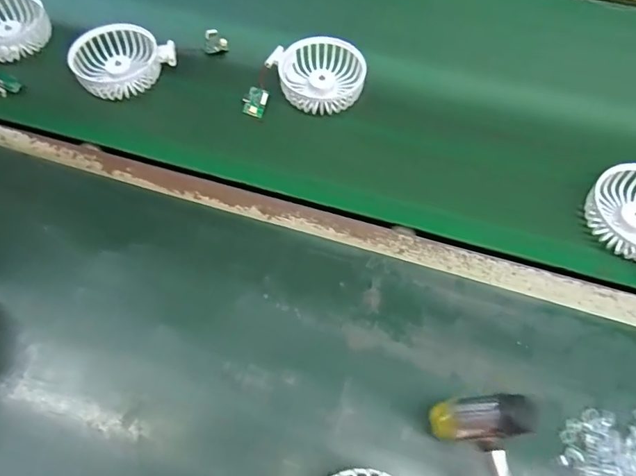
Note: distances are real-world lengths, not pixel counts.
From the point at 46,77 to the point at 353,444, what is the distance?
0.479 metres

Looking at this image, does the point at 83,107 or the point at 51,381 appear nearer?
the point at 51,381

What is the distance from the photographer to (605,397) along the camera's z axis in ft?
1.164

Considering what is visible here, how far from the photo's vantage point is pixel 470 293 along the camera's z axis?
394 mm

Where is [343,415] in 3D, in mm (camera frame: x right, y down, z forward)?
(19, 131, 351)

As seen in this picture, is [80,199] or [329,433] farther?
[80,199]

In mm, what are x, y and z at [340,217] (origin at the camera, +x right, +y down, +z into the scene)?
(21, -19, 435)

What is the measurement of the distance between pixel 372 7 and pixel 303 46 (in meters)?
0.144

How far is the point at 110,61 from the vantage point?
504 millimetres

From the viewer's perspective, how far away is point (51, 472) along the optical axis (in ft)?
1.080

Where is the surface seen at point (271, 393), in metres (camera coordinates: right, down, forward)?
(-0.035, 0.116, 0.357)

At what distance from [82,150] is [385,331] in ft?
1.112

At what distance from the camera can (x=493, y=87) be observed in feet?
1.992

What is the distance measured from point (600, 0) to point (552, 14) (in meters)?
0.060

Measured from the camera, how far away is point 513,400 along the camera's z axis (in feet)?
0.915

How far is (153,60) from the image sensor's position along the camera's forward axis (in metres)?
0.486

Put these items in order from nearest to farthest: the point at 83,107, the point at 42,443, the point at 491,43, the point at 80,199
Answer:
the point at 42,443
the point at 80,199
the point at 83,107
the point at 491,43

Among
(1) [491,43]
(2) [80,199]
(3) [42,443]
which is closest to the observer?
(3) [42,443]

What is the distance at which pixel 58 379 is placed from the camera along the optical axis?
36.1cm

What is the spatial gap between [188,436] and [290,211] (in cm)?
20.3

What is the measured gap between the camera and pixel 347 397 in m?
0.357

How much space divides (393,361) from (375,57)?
1.317 ft

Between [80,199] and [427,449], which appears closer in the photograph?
[427,449]
